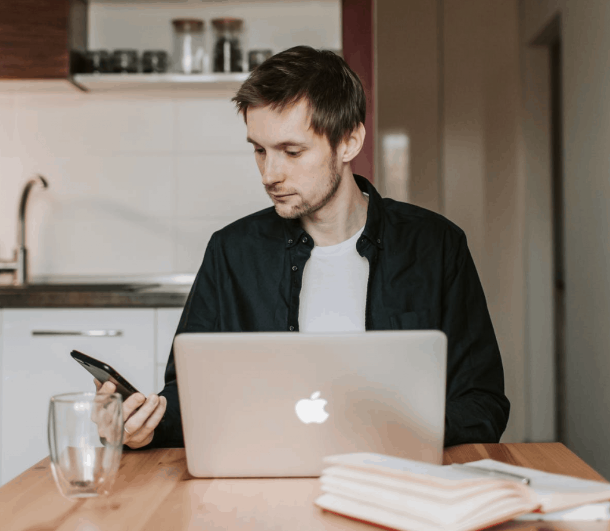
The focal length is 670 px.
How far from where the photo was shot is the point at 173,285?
280 cm

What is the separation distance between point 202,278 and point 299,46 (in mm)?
584

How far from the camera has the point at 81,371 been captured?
2264mm

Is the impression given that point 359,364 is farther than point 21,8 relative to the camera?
No

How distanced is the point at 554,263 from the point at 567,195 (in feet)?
3.13

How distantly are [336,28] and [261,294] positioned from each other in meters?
1.66

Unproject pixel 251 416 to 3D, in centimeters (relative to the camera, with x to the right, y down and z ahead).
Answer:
(-7, 19, 85)

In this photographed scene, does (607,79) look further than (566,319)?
No

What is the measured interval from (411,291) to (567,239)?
1295 millimetres

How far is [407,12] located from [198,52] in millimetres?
1361

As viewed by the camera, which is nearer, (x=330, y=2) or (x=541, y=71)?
(x=330, y=2)

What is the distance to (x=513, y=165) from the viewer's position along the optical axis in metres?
3.53

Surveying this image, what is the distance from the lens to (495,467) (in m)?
0.83

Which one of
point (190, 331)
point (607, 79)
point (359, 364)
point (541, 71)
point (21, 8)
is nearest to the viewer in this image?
point (359, 364)

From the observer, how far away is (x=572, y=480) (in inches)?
31.1

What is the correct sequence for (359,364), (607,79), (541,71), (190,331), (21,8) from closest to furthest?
(359,364) < (190,331) < (607,79) < (21,8) < (541,71)

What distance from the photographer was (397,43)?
3.61 metres

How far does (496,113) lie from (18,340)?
258cm

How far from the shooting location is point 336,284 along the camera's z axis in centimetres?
153

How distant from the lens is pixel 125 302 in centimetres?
224

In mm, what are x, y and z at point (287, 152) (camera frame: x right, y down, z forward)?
(-38, -242, 1440)

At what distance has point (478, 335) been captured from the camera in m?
1.43

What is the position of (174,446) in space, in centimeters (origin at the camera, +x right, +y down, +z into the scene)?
(-22, 31, 113)
